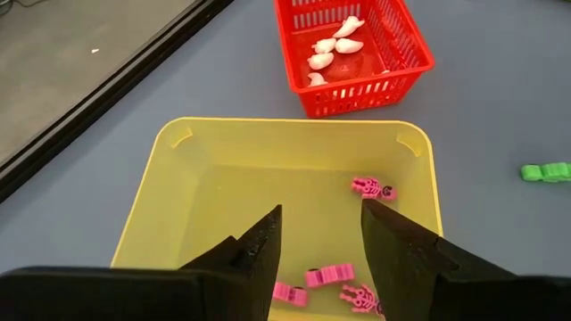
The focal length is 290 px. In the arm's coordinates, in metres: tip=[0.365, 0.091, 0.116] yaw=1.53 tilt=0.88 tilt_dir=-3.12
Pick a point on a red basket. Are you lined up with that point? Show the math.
Red basket: pixel (375, 85)
Going straight down, the gripper lands at: (313, 268)
Error right in the picture ~ 0.055 m
Error up in the picture ~ 0.132 m
Picture right, in the arm's axes = (cos(yaw), sin(yaw)) = (cos(1.53), sin(1.53)) = (0.041, 0.999)
Picture up, in the arm's axes = (-sin(yaw), cos(yaw)) = (-0.999, 0.041)
Move = error right * picture right + error up * picture up = 0.055 * (0.041, 0.999) + 0.132 * (-0.999, 0.041) = (-0.130, 0.060) m
New position = tip + move = (0.365, 0.091) + (-0.130, 0.060) = (0.235, 0.151) m
Distance to move = sqrt((-0.130)**2 + 0.060**2) = 0.143 m
Lined up (within 0.02 m)? 0.143 >= 0.02, so no
